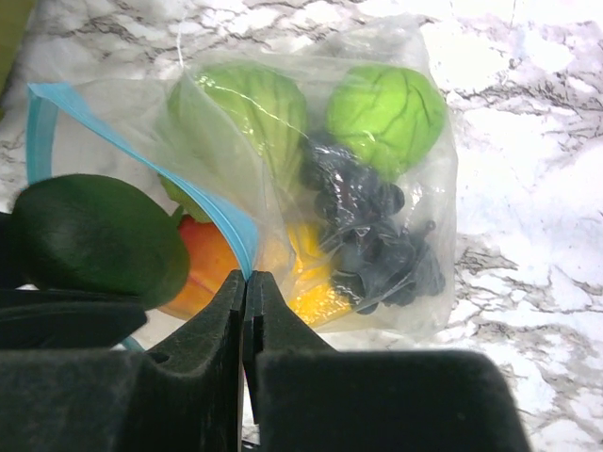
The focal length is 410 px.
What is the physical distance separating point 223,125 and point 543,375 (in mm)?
300

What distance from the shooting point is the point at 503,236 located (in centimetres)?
30.2

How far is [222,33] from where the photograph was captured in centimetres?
28.4

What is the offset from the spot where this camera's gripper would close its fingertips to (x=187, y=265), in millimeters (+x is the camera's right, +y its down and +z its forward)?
(-35, -1, 39)

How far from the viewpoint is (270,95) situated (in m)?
0.219

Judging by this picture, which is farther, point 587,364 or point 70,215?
point 587,364

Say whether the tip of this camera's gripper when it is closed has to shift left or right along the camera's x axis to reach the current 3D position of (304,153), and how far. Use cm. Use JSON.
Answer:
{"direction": "right", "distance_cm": 2.0}

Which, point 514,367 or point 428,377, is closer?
point 428,377

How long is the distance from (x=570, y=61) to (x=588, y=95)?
0.025 metres

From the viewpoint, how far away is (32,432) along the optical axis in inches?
1.12

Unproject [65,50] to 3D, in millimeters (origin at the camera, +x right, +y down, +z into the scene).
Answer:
(-177, -132, 292)

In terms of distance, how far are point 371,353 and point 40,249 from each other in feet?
0.486

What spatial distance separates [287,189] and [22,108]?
0.236 m

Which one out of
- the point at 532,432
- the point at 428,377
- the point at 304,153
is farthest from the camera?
the point at 532,432

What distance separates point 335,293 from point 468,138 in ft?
0.481

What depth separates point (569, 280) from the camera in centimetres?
30.6

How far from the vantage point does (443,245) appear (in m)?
0.283

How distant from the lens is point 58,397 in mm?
30

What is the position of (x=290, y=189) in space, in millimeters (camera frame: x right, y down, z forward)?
(-6, -20, 228)

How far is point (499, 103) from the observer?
28.5cm

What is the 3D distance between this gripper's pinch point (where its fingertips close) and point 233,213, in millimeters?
43

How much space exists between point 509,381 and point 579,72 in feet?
0.740

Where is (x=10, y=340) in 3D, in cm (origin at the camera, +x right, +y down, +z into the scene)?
(-9.3, 3.7, 12.3)

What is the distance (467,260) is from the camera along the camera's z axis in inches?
12.09

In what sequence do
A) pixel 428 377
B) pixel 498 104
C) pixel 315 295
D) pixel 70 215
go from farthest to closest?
pixel 498 104, pixel 315 295, pixel 70 215, pixel 428 377

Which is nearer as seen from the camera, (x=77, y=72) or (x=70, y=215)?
(x=70, y=215)

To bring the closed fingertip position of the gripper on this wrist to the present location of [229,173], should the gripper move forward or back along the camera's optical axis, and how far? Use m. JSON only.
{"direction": "forward", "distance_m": 0.059}
